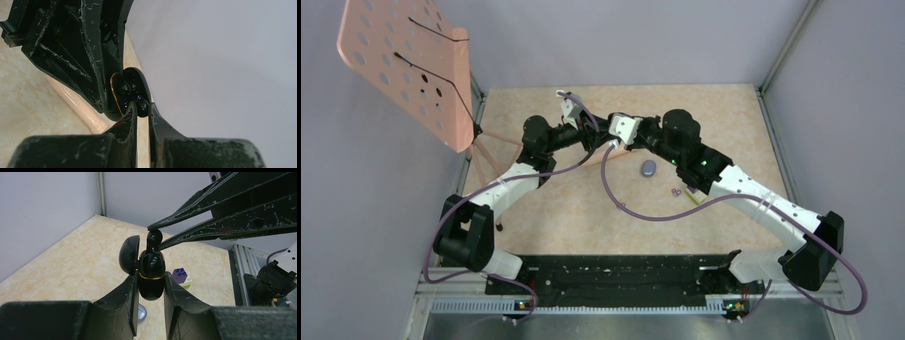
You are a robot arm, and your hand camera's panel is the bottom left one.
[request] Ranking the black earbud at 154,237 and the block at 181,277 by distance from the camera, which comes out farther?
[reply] The block.
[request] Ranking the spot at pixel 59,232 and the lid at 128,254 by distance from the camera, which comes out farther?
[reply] The spot at pixel 59,232.
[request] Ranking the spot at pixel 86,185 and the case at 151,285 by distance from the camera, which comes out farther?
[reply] The spot at pixel 86,185.
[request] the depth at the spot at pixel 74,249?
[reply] It's roughly 59 cm from the lens.
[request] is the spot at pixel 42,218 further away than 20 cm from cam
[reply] yes
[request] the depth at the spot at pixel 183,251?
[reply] Somewhere near 67 cm.
